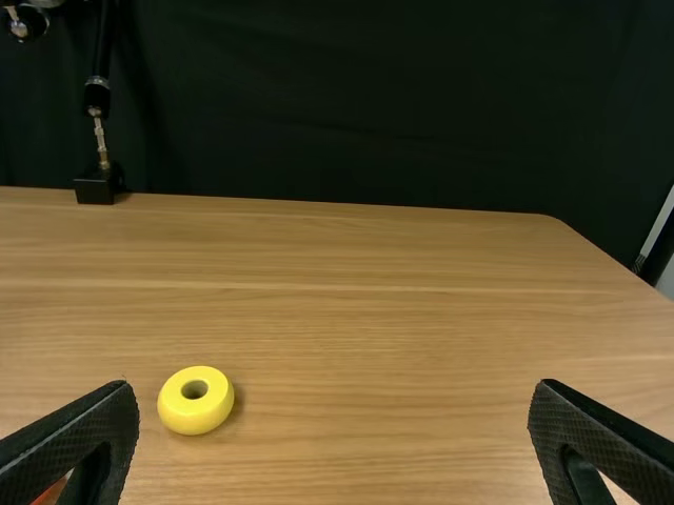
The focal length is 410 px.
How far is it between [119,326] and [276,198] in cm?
40.0

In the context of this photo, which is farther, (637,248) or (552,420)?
(637,248)

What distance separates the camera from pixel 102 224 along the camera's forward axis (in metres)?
0.503

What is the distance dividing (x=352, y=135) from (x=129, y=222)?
1.189ft

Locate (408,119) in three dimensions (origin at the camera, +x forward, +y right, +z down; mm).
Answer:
(661, 126, -219)

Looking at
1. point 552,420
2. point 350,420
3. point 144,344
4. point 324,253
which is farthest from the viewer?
point 324,253

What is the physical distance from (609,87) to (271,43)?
54.6 centimetres

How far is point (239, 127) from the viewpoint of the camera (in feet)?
2.127

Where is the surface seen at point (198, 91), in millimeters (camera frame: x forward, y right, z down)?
(620, -201, -250)

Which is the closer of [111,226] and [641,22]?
[111,226]

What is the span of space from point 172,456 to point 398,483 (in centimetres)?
14.1

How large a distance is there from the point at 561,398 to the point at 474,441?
0.751 ft

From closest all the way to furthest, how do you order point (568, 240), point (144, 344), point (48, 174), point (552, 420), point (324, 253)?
point (552, 420) < point (144, 344) < point (324, 253) < point (568, 240) < point (48, 174)

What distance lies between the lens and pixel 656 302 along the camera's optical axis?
467 millimetres

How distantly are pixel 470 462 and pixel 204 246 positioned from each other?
352 millimetres

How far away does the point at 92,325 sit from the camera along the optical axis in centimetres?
34.6

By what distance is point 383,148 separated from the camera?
680 mm

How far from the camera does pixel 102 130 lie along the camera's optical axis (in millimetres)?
553

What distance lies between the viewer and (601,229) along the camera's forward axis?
776mm

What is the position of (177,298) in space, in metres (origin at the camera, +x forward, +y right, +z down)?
(0.389, -0.146, 0.042)

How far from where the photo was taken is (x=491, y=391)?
0.323 meters

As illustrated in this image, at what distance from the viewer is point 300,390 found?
0.305m

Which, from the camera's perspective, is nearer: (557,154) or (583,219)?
(557,154)
